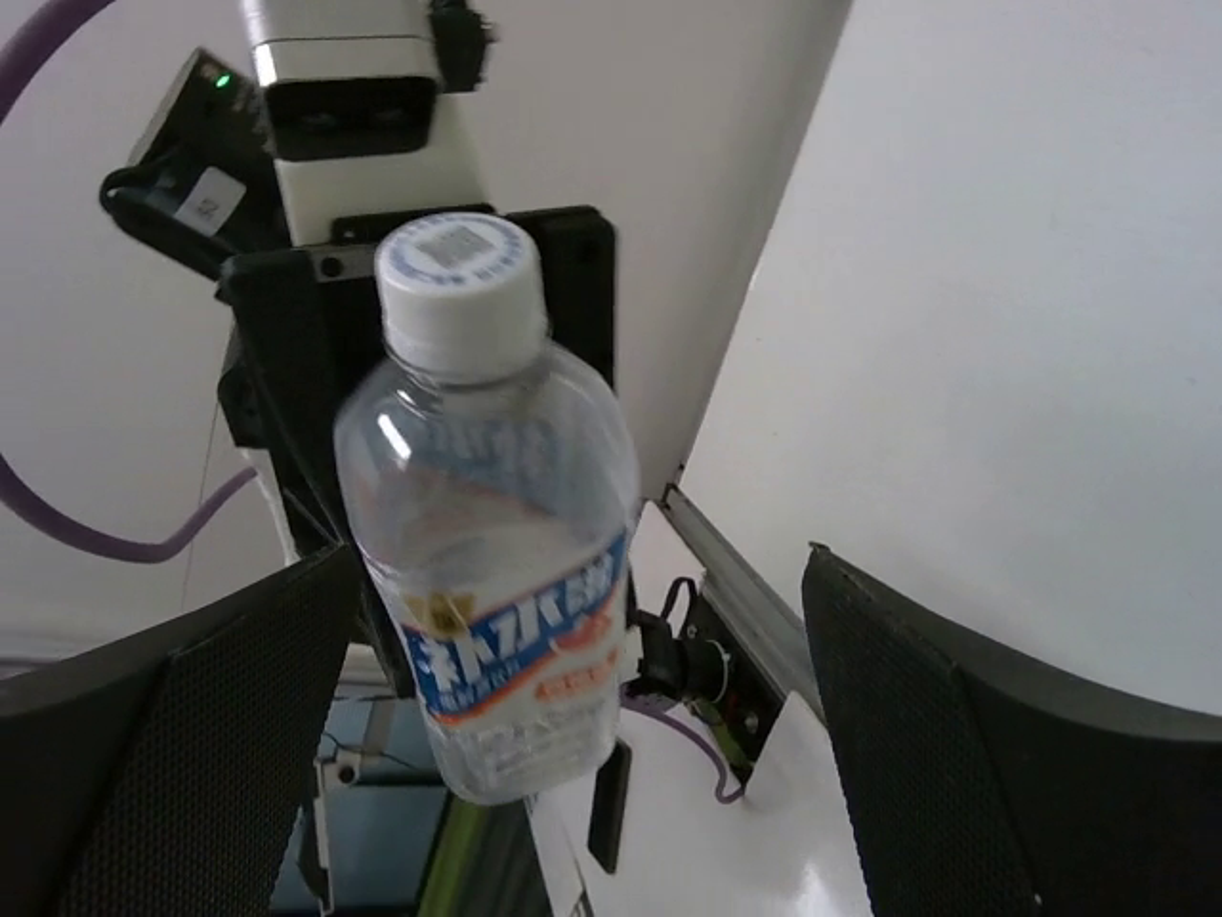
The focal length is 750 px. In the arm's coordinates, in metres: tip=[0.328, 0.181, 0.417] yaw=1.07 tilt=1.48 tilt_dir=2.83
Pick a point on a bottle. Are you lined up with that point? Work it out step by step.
Bottle: pixel (501, 574)
Where the gripper would land if it went straight down: right of the image
Gap right in the image ≈ -0.027 m
Gap up in the image ≈ 0.003 m
Image right, in the arm's axes = (cos(yaw), sin(yaw)) = (cos(1.07), sin(1.07)) = (0.480, 0.877)
Image up, in the arm's axes = (-sin(yaw), cos(yaw)) = (-0.877, 0.480)
Move = gap right * image right + gap up * image up = -0.027 * (0.480, 0.877) + 0.003 * (-0.877, 0.480) = (-0.016, -0.022) m
Goal = tip + move = (0.328, 0.181) + (-0.016, -0.022) = (0.312, 0.159) m
Distance to move = sqrt((-0.016)^2 + (-0.022)^2) = 0.027 m
Lined up (within 0.02 m)? 0.027 >= 0.02, so no
